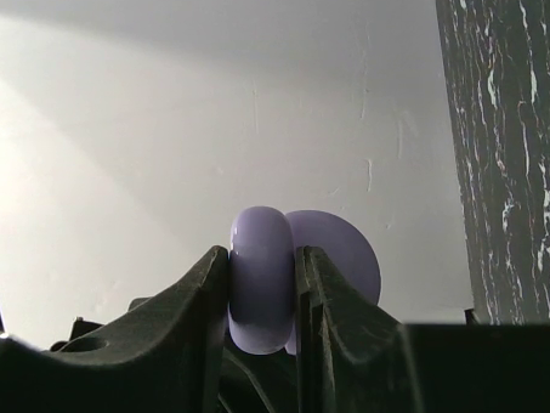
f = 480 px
Measured from the camera, the surface at (369, 64) is 32 inches away.
Relative to the camera, the surface at (432, 22) sits at a depth of 30 inches.
Of the surface at (500, 191) and the surface at (126, 204), the one nearer the lens is the surface at (500, 191).
Relative to the camera, the surface at (232, 301) sits at a depth of 6 inches.
The estimated depth of the surface at (173, 142) from the camera is 35 inches.
From where the picture was taken, the surface at (425, 122) is about 31 inches away.
